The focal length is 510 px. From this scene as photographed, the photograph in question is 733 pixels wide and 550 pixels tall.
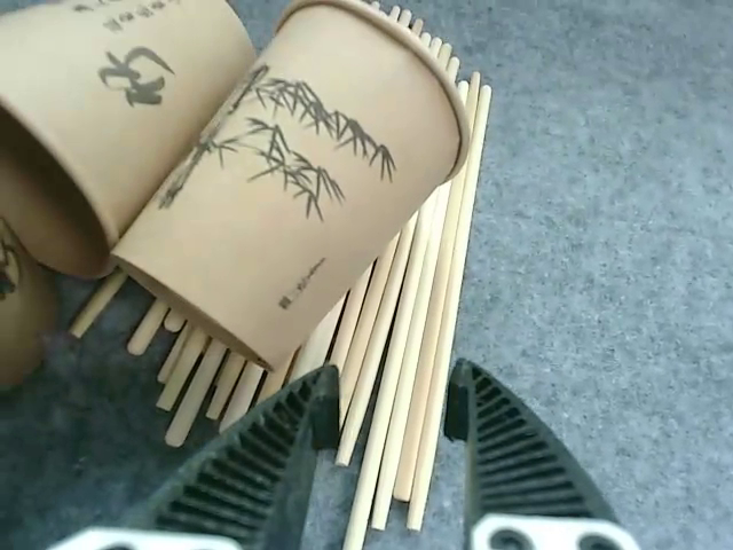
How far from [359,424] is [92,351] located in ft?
0.27

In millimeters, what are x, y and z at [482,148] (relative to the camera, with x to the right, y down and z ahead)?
(44, -54, 219)

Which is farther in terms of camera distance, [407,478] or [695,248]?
[695,248]

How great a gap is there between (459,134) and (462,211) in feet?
0.18

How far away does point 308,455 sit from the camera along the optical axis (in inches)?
4.29

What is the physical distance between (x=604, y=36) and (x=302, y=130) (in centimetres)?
21.5

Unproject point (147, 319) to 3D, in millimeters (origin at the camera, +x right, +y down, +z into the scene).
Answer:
(-71, 13, 158)

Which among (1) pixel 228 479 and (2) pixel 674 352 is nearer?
(1) pixel 228 479

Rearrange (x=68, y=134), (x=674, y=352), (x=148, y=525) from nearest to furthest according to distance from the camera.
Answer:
(x=148, y=525) < (x=68, y=134) < (x=674, y=352)

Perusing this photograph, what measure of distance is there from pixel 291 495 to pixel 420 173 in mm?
88

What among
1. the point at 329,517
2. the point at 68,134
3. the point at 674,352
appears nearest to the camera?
the point at 68,134

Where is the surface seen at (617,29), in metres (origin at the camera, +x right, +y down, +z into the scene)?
(0.125, -0.129, 0.272)

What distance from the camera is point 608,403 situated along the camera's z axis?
18.3 cm

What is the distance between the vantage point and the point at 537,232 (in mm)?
207

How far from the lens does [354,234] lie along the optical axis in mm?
134

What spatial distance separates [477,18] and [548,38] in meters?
0.04

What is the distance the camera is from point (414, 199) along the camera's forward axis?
14.7 cm

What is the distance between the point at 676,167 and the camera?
0.779 ft

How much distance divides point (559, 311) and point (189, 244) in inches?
5.37

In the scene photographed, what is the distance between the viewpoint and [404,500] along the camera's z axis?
15.5cm

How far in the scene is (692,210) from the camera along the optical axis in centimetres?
22.9

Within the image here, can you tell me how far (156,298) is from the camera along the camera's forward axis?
0.539 feet

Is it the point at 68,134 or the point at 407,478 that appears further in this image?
the point at 407,478
